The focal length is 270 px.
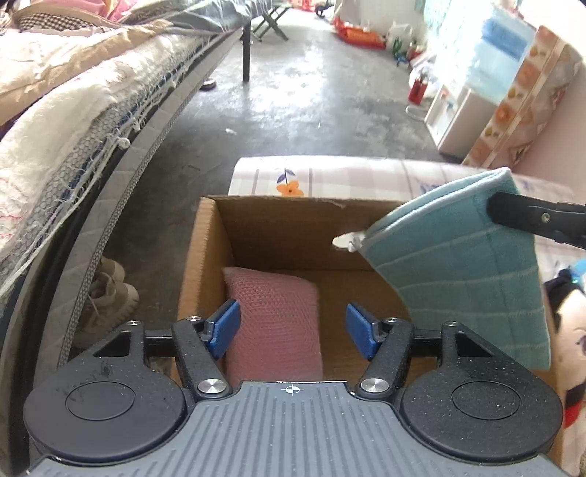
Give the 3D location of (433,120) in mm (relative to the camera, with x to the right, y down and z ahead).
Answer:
(660, -576, 1098)

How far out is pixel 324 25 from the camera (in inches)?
76.37

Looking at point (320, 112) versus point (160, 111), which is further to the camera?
point (320, 112)

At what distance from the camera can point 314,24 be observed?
6.385 ft

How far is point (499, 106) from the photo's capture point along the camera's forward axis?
2.173ft

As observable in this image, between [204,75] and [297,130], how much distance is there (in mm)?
434

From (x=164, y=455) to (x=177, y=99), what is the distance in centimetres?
75.0

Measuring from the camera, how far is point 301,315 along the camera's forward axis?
0.737ft

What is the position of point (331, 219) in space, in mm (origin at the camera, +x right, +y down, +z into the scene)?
(28, -17, 209)

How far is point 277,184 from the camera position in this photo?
13.37 inches

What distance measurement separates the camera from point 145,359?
69mm

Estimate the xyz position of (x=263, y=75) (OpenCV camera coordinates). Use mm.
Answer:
(-165, -877, 1261)

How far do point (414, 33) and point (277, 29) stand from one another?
1.080 m

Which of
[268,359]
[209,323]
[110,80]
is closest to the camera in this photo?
[209,323]

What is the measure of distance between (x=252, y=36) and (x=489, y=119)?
1.684 meters

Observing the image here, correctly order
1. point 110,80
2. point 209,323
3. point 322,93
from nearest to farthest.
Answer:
1. point 209,323
2. point 110,80
3. point 322,93

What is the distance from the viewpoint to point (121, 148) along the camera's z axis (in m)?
0.319

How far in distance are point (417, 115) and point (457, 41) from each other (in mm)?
630

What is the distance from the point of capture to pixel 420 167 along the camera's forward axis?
373 mm

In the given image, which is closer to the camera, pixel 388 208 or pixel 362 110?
pixel 388 208

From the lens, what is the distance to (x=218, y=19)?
1.669 ft

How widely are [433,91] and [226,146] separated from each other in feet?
3.470

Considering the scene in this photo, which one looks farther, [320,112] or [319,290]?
[320,112]
